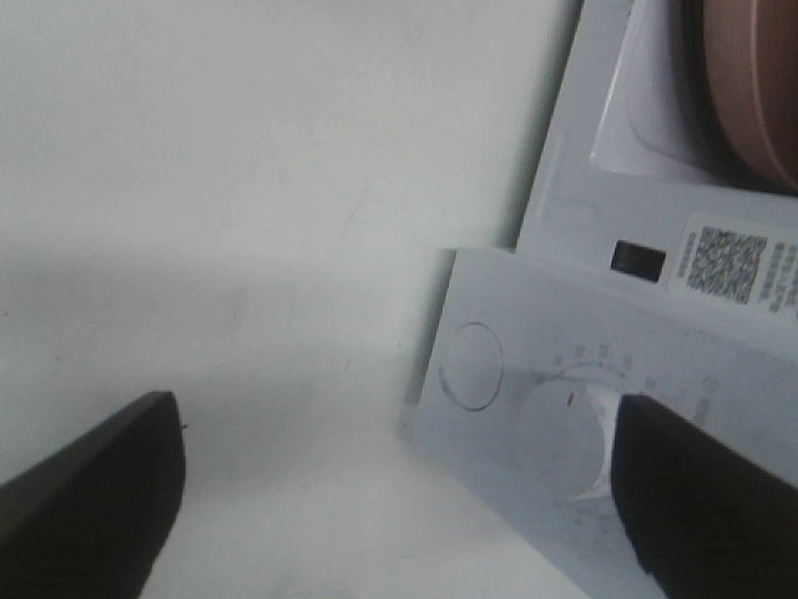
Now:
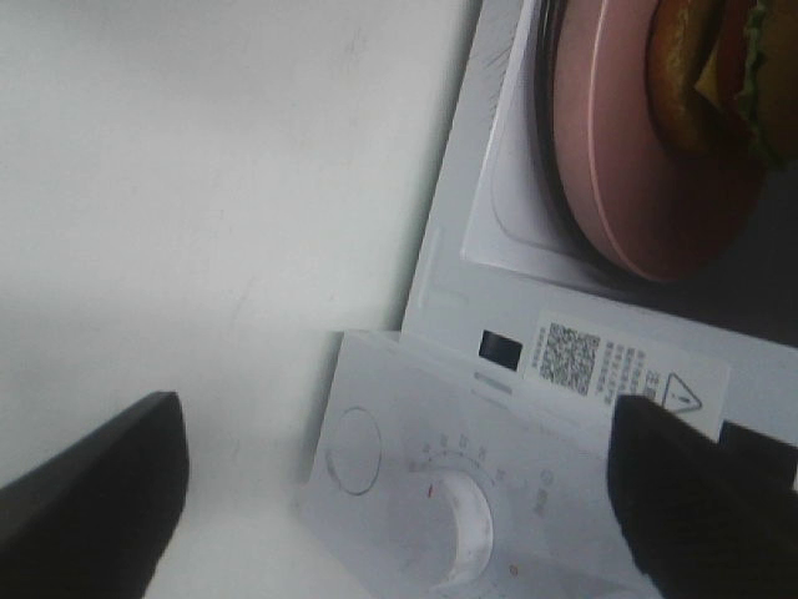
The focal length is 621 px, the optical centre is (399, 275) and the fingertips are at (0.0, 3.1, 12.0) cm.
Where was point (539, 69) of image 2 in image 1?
out of view
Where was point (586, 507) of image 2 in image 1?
[759, 413]
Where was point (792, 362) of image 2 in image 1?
out of view
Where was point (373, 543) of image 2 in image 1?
[496, 458]
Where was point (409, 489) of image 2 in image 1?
[543, 400]
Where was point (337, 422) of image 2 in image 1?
[451, 339]
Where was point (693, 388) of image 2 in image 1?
out of view
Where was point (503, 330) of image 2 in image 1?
[641, 238]
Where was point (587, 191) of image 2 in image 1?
[744, 87]
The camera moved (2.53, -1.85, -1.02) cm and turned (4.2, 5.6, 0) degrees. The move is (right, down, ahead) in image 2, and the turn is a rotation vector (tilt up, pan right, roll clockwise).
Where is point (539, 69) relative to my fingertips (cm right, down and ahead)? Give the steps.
Same point in image 1: out of view, so can't triangulate
Estimated depth ≈ 28.3 cm
Right of the camera = (x - centre x) × depth / focal length = (539 - 399) × 28.3 / 621 = 6.4 cm
Down from the camera = (y - centre y) × depth / focal length = (69 - 275) × 28.3 / 621 = -9.4 cm
From the fingertips = (right, down, depth) - fingertips = (6.4, -9.4, 28.3) - (0.0, 3.1, 12.0) = (6.4, -12.5, 16.3) cm
Between the fingers? no
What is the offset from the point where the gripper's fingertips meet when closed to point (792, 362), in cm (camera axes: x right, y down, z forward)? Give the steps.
Same point in image 1: out of view, so can't triangulate
Estimated depth ≈ 15.8 cm
Right of the camera = (x - centre x) × depth / focal length = (792 - 399) × 15.8 / 621 = 10.0 cm
Down from the camera = (y - centre y) × depth / focal length = (362 - 275) × 15.8 / 621 = 2.2 cm
From the fingertips = (right, down, depth) - fingertips = (10.0, 2.2, 15.8) - (0.0, 3.1, 12.0) = (10.0, -0.9, 3.8) cm
Between the fingers? no
